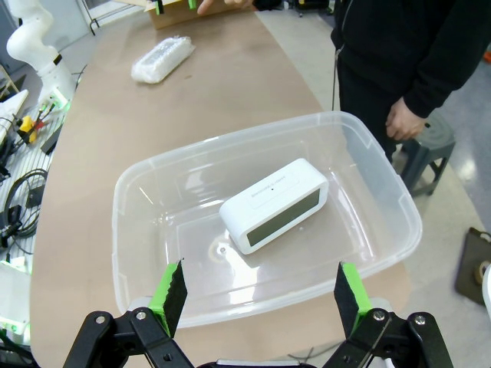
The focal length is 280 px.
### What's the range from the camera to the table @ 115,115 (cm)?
about 58 centimeters

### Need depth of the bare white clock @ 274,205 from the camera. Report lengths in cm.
about 32 centimeters

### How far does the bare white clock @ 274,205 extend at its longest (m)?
about 0.13 meters

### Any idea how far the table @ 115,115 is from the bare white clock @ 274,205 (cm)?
about 46 centimeters

